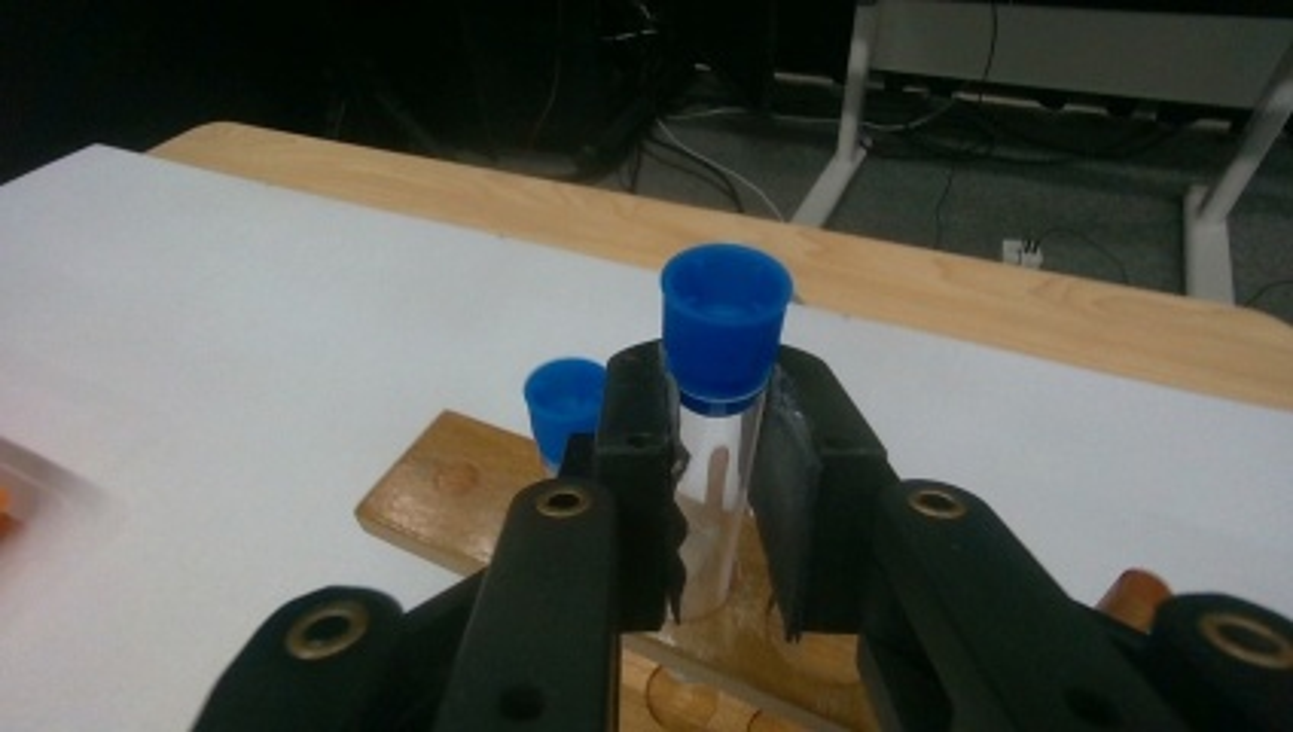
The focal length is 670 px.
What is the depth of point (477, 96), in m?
1.474
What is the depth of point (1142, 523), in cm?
22.8
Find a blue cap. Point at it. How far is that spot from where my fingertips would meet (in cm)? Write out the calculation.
Where the fingertips would meet: pixel (697, 404), depth ≈ 11.2 cm
Blue cap: pixel (724, 282), depth ≈ 7.9 cm
Forward = object depth - fingertip depth = 7.9 - 11.2 = -3.3 cm
Right of the fingertips ≈ 0.1 cm
Down from the fingertips ≈ -1.6 cm
Straight-line distance = √(forward² + right² + down²) = √((-3.3)² + 0.1² + (-1.6)²) = 3.7 cm
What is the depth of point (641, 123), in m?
1.820
